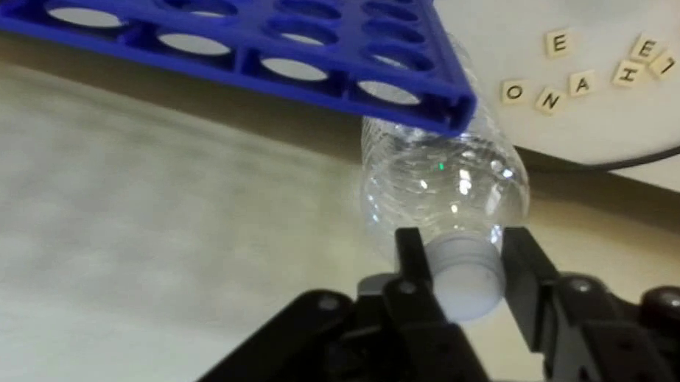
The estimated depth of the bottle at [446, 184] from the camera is 18.3 centimeters.
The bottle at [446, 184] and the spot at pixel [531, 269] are 5.2 centimeters apart.
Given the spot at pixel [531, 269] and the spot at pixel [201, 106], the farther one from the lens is the spot at pixel [201, 106].
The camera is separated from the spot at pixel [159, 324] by 29.0 centimeters.
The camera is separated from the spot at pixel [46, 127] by 39.5 centimeters.
